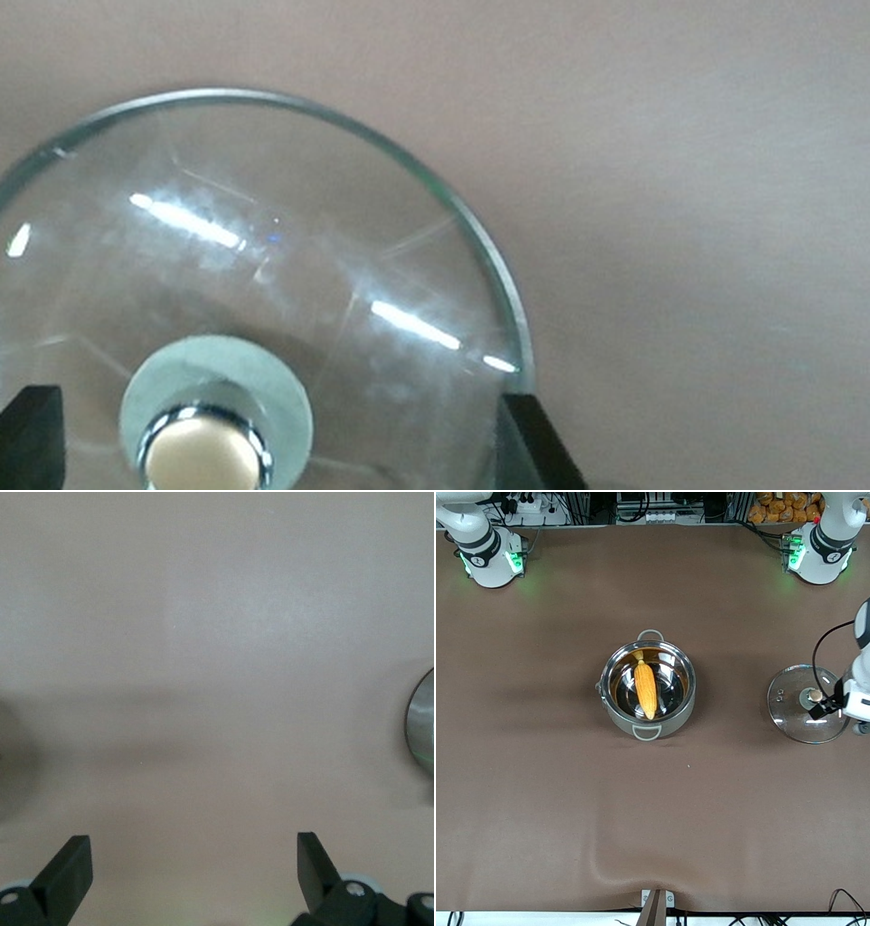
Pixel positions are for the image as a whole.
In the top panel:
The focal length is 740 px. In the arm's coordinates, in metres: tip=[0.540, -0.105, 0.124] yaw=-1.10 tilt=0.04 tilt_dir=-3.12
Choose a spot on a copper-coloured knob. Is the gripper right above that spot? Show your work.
Copper-coloured knob: at (204, 464)
Going straight down, the gripper lands at: (308, 268)
Gap right in the picture: about -0.033 m
Gap up in the picture: about -0.049 m
Picture right, in the arm's axes = (cos(yaw), sin(yaw)) = (cos(-1.10), sin(-1.10)) = (0.454, -0.891)
Picture up, in the arm's axes = (-sin(yaw), cos(yaw)) = (0.891, 0.454)
Move = gap right * picture right + gap up * picture up = -0.033 * (0.454, -0.891) + (-0.049) * (0.891, 0.454) = (-0.059, 0.007) m
Target = tip + move = (0.540, -0.105) + (-0.059, 0.007) = (0.481, -0.098) m
Length of the move = sqrt((-0.059)^2 + 0.007^2) = 0.059 m
Lined up (within 0.02 m)? 0.059 >= 0.02, so no
